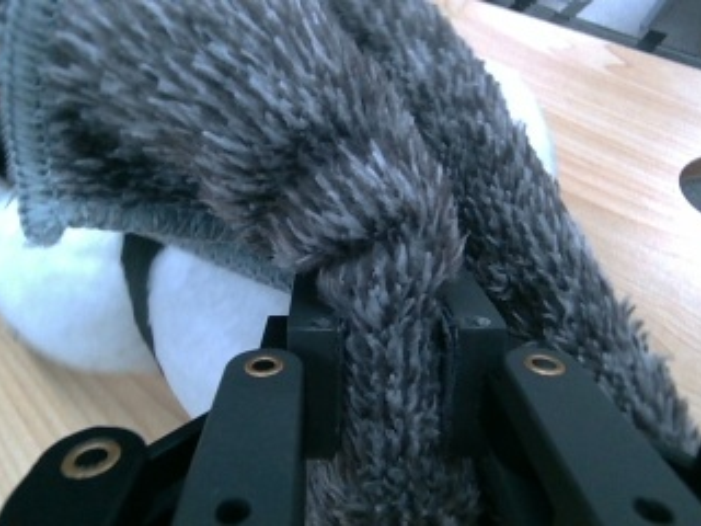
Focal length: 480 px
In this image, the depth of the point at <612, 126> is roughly 27.5 cm.
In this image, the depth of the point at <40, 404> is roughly 21.2 cm.
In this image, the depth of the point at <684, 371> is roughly 19.4 cm.
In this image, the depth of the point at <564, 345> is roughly 9.2 cm.
